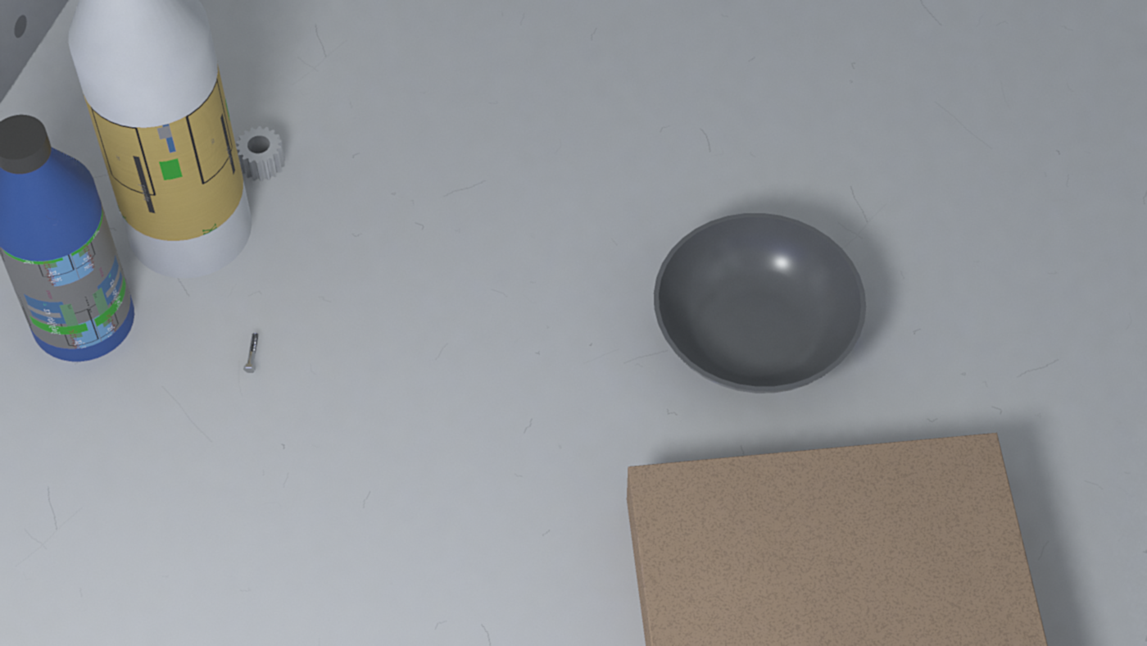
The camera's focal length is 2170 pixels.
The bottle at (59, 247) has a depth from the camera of 3.9 feet.
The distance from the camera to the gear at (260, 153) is 4.4 feet.
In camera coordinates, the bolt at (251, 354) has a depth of 4.2 feet.
